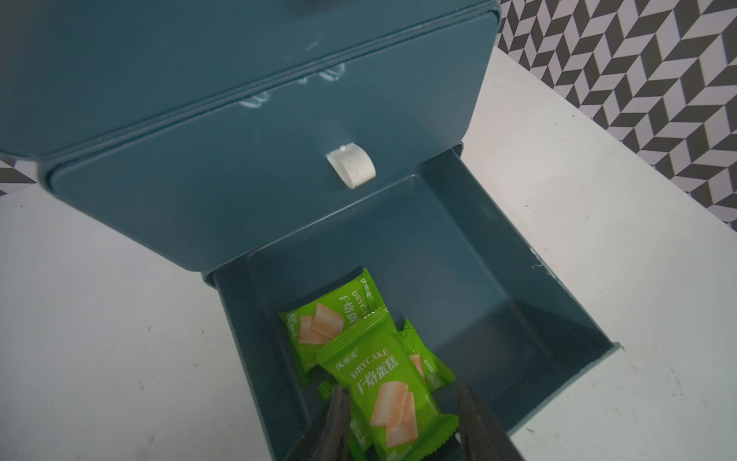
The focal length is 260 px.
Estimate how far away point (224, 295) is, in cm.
15.8
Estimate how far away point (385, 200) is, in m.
0.253
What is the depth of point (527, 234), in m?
0.254
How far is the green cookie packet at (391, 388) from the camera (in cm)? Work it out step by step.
True size ~ 4.2 cm
Opposite edges: (358, 410), (418, 371)
Apparent size = sqrt((418 - 358)**2 + (410 - 371)**2) = 72 px
Distance from the camera = focal length * true size / apparent size = 260 * 4.2 / 72 = 15.2 cm
